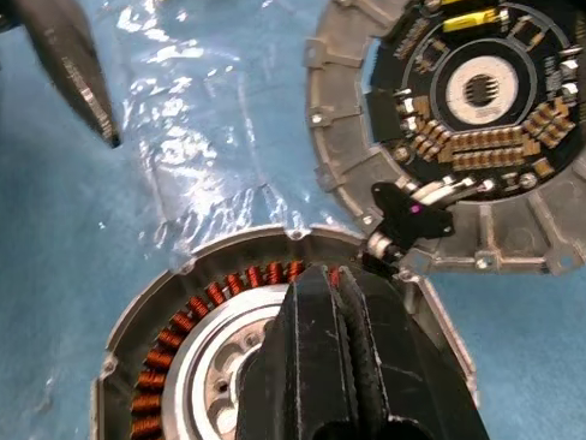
Give the 3D distance separating the surface at (89,242) and the surface at (482,165). No need to be exact. 15 centimeters
Say the depth of the surface at (482,165). No need to be exact. 12 centimeters
What depth does the camera see the surface at (330,107) at? No need to be exact. 13 centimeters
Camera-to-surface at (318,57) range? No need to be exact. 13 centimeters
How much is the distance from the surface at (330,107) to the surface at (154,184)? No need to be exact. 10 centimeters
Hey, which is nearer the camera, the surface at (25,382) or the surface at (154,184)? The surface at (25,382)
Tell me the distance from the viewpoint to the surface at (89,242). No need to be exact. 19 centimeters
